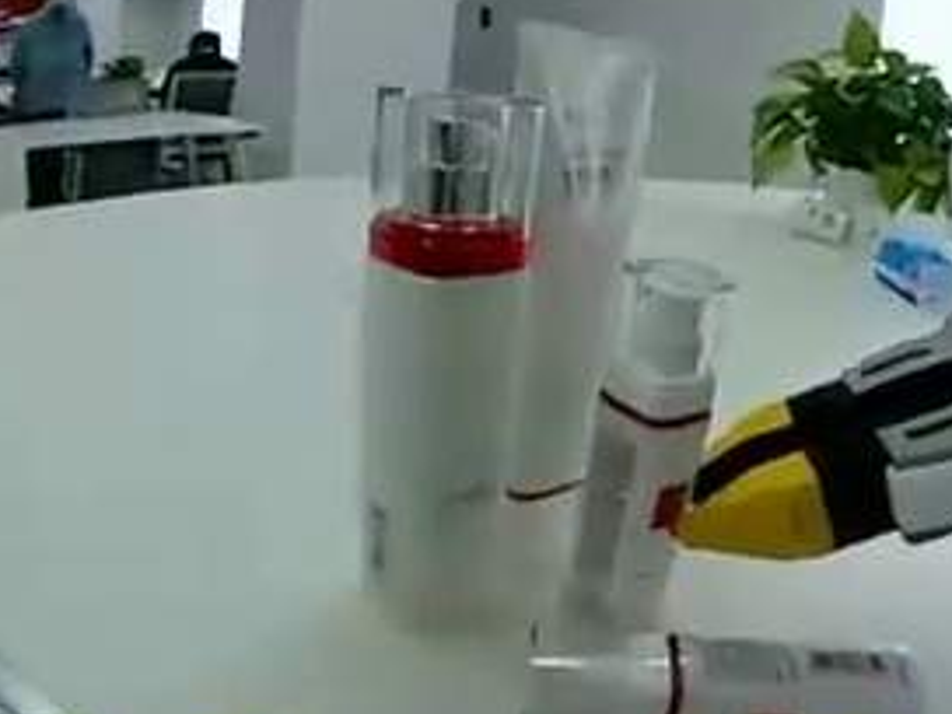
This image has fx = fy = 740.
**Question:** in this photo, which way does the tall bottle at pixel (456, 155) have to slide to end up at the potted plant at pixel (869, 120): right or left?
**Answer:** right

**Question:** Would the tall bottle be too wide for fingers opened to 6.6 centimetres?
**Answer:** no

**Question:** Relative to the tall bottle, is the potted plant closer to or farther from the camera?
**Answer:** farther

